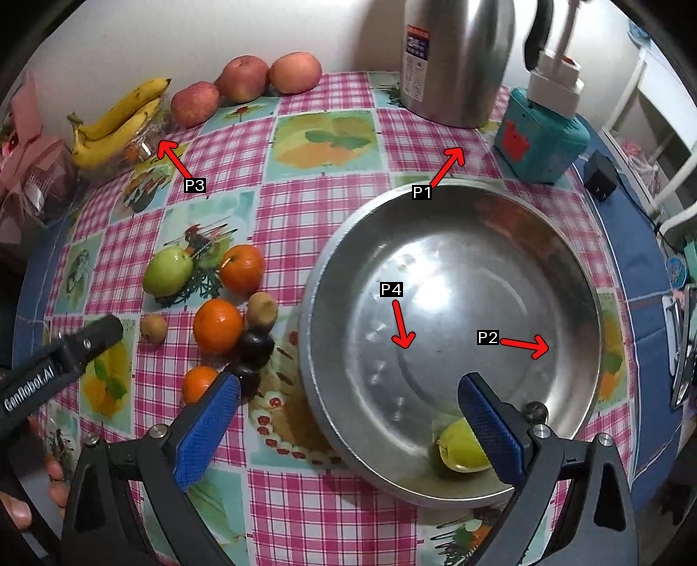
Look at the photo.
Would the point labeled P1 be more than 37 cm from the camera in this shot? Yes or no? No
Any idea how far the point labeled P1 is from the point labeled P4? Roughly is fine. 22 cm
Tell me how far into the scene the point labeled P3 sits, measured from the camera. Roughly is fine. 30 cm
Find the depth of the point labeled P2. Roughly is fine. 17 cm
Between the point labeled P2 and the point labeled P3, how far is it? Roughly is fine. 56 cm
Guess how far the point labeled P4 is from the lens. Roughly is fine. 18 cm
